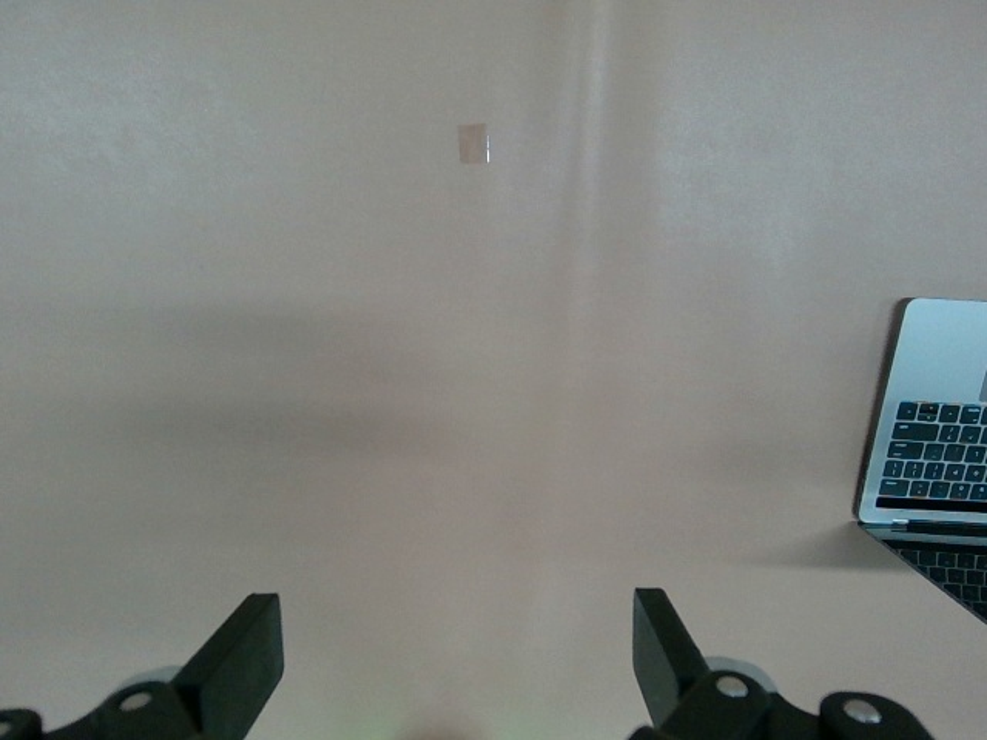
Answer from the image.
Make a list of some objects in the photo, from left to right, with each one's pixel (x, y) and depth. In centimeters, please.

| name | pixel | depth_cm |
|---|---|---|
| clear tape piece | [472, 139] | 47.9 |
| silver laptop | [922, 494] | 55.1 |

